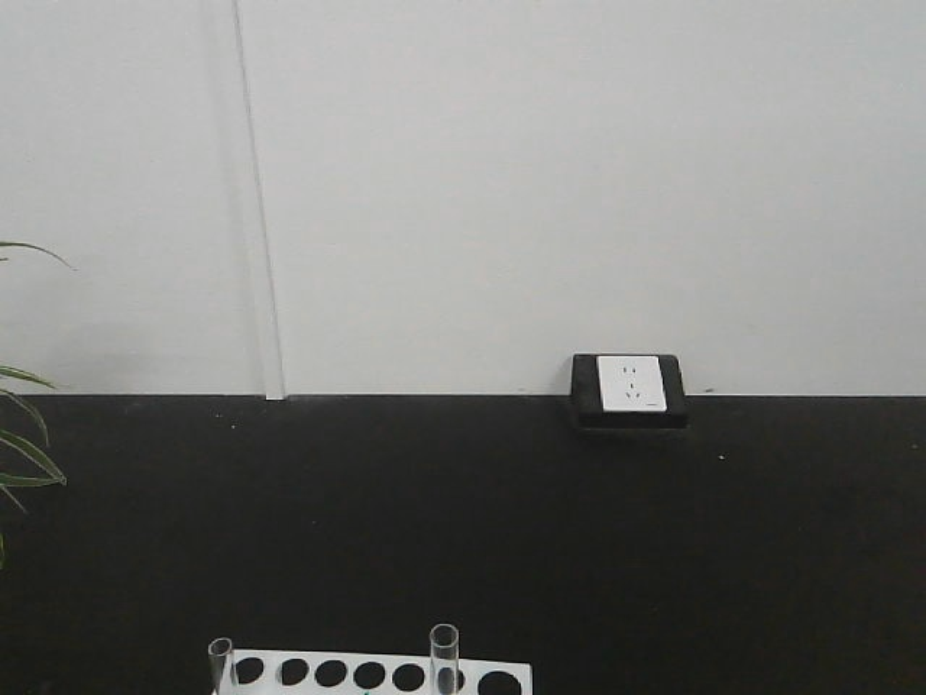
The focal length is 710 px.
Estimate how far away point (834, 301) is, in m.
0.987
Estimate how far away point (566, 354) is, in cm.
102.6
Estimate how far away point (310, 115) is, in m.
0.890
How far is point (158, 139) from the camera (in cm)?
90.8
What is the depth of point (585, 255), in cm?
95.8
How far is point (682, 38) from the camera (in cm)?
85.4
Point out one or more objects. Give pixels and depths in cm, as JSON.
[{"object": "green potted spider plant", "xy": [55, 478], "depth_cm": 86.7}]
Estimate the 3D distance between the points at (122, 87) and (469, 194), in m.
0.450
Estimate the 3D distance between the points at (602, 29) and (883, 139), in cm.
38.2
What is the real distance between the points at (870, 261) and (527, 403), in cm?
50.5
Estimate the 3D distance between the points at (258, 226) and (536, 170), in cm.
37.1
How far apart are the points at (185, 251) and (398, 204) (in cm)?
30.1
